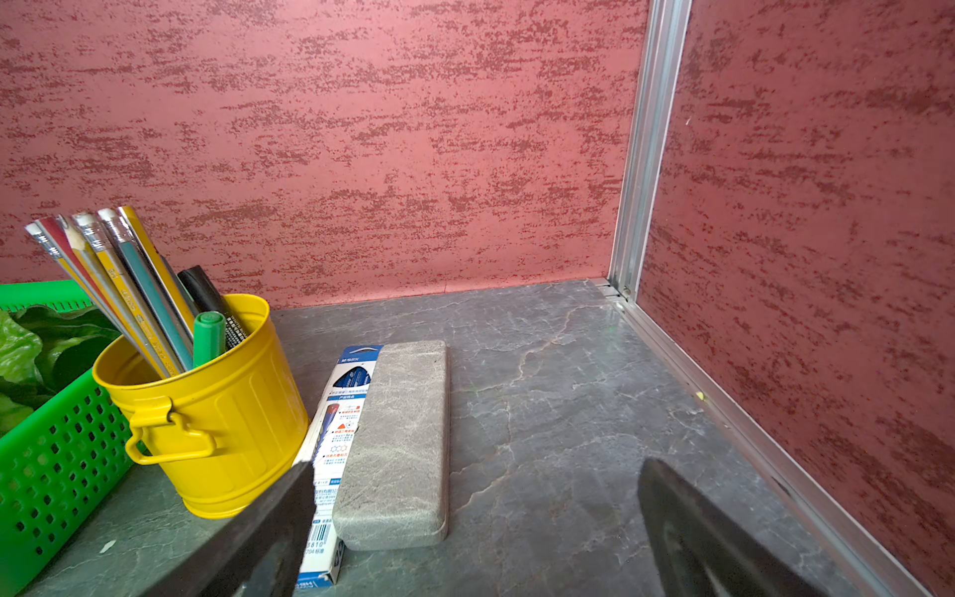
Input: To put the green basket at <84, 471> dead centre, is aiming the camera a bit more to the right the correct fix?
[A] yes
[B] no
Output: B
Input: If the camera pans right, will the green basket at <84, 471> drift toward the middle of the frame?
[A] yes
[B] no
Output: B
